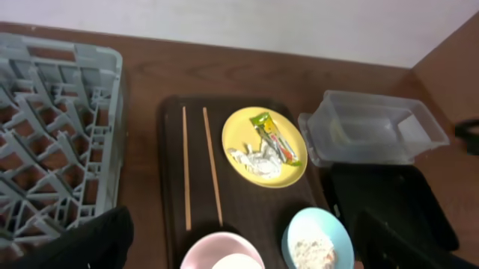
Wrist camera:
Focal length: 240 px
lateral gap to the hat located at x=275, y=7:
not found
